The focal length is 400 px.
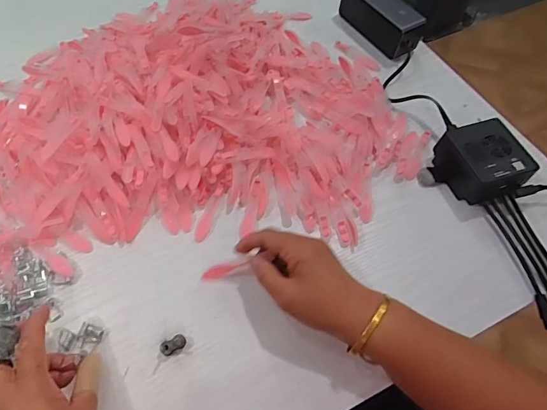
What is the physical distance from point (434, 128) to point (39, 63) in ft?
1.772

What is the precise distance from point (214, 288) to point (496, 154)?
32.8cm

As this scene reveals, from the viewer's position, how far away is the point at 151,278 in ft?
1.328

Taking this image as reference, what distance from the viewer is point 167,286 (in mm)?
402

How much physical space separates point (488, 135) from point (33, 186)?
50.1cm

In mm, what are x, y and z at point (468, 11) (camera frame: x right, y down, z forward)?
(751, -746, 1556)

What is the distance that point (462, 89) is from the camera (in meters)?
0.549

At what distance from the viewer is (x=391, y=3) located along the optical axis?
55.8cm

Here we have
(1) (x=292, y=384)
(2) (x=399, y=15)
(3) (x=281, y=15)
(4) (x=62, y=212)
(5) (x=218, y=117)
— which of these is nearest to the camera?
(1) (x=292, y=384)

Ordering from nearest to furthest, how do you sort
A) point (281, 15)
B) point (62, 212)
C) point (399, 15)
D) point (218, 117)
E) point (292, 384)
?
1. point (292, 384)
2. point (62, 212)
3. point (218, 117)
4. point (399, 15)
5. point (281, 15)

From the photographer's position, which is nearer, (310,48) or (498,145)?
(498,145)

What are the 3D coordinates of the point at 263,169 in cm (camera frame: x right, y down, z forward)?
(-1.2, -4.1, 46.4)

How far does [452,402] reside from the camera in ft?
1.161

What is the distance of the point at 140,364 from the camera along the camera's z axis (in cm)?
36.8

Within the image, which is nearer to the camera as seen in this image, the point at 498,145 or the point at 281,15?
the point at 498,145

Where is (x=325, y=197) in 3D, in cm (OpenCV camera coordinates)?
(5.6, -0.9, 45.1)

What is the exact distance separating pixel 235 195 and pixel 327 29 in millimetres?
330

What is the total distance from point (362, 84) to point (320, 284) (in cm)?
30.5

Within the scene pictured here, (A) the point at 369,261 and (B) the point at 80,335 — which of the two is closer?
(B) the point at 80,335

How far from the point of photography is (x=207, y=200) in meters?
0.445

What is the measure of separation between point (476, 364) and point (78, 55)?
565 mm

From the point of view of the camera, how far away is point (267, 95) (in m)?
0.526

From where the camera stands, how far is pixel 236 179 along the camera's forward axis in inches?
17.64
